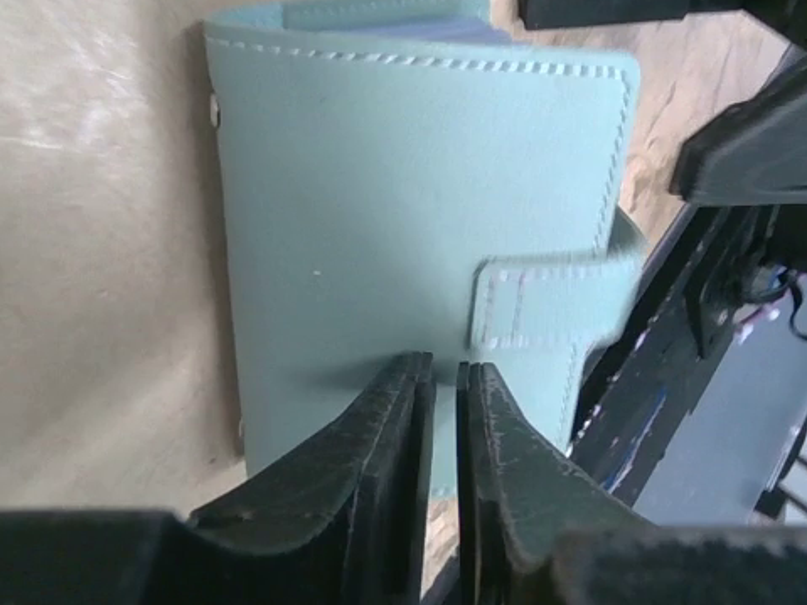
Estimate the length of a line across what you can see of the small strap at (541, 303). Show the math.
Real span ~ 4.0 cm
Opposite edges: (470, 332), (640, 264)
Apparent span = sqrt((640 - 470)**2 + (332 - 264)**2) = 183 px
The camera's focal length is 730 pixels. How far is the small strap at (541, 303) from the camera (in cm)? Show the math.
Depth = focal length * real span / apparent span = 730 * 4.0 / 183 = 16.0 cm
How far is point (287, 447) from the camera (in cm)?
15.6
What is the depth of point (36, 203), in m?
0.117
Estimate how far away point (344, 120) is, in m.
0.125
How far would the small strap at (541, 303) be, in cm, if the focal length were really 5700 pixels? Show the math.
Depth = focal length * real span / apparent span = 5700 * 4.0 / 183 = 124.6 cm
